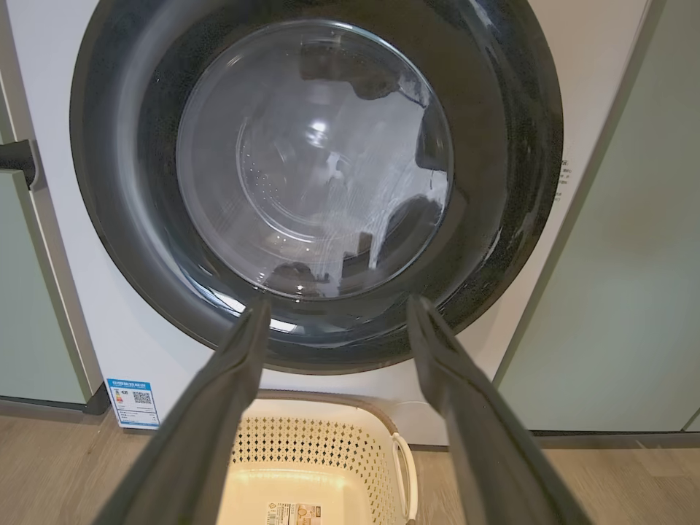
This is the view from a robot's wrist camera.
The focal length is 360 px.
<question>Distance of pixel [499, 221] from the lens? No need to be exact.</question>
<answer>Depth: 37 centimetres.</answer>
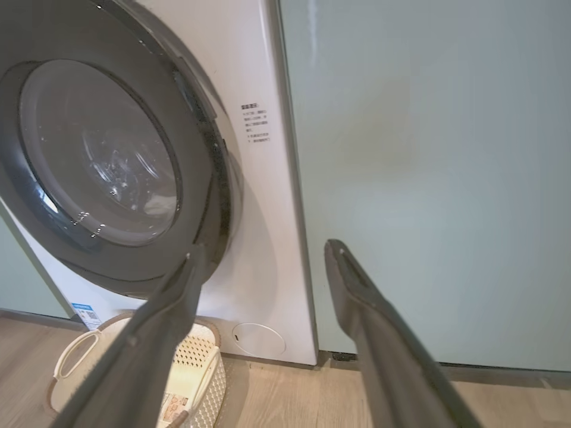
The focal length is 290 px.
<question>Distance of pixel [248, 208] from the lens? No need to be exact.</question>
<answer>Depth: 41 centimetres.</answer>
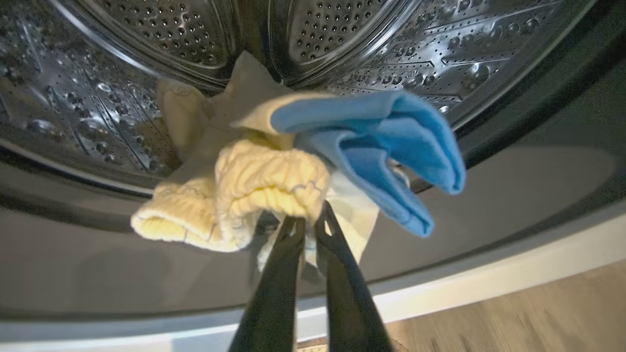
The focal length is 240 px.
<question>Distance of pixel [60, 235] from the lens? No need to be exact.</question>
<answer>Depth: 12 centimetres.</answer>
